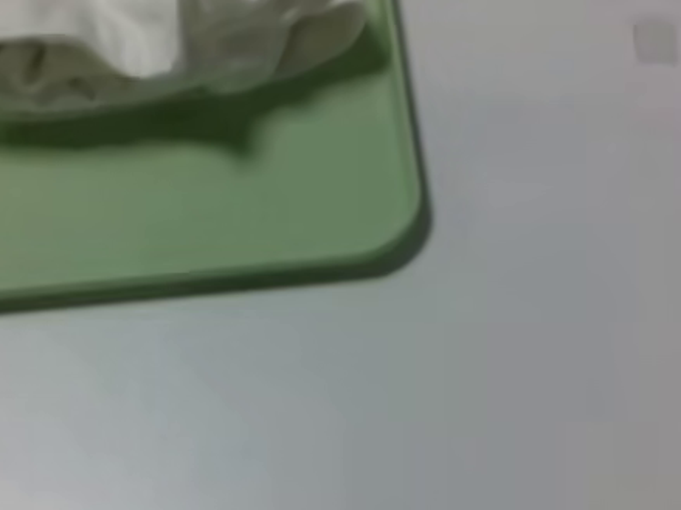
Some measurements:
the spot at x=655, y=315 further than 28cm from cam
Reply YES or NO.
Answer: YES
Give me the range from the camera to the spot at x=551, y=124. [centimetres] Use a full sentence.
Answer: The spot at x=551, y=124 lies at roughly 43.9cm from the camera.
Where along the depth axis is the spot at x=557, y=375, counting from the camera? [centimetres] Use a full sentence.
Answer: From where the picture was taken, the spot at x=557, y=375 is about 37.4cm away.
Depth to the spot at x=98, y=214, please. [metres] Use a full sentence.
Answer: The spot at x=98, y=214 appears at a camera distance of 0.421m.
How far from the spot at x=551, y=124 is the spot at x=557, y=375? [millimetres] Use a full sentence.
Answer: distance from the spot at x=557, y=375 to the spot at x=551, y=124 is roughly 125mm
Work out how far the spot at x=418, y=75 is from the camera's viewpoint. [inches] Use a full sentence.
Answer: The spot at x=418, y=75 sits 18.1in from the camera.
